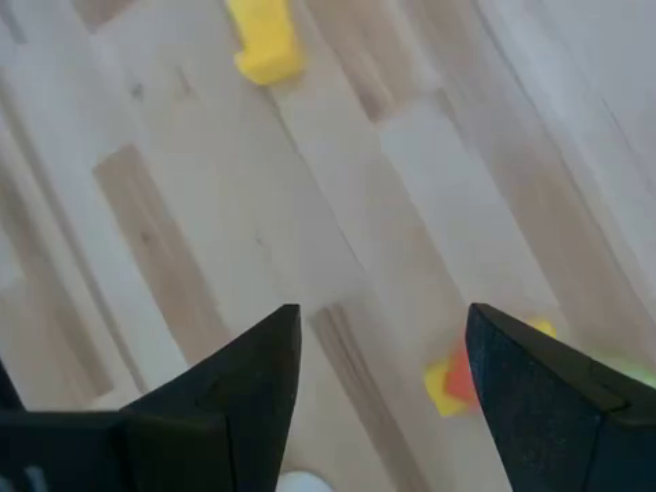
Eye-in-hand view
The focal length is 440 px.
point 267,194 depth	10.6 in
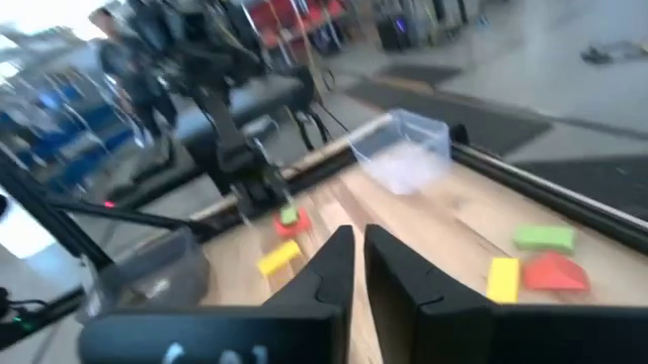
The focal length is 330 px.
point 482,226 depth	18.3 in
